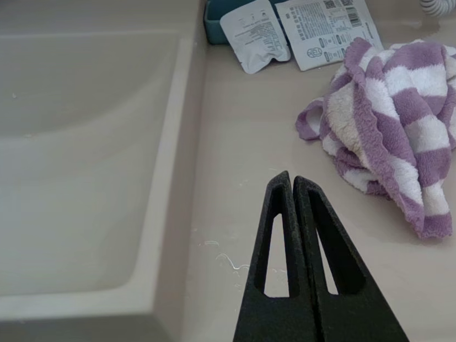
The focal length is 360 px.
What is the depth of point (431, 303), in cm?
25.8
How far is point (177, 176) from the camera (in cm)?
28.6
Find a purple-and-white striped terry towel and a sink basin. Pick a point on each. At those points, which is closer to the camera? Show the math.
Purple-and-white striped terry towel: pixel (391, 119), depth ≈ 27.5 cm
Sink basin: pixel (51, 265), depth ≈ 31.9 cm
Compare the depths: 27.5 < 31.9
Closer to the camera: purple-and-white striped terry towel
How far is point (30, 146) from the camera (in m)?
0.446
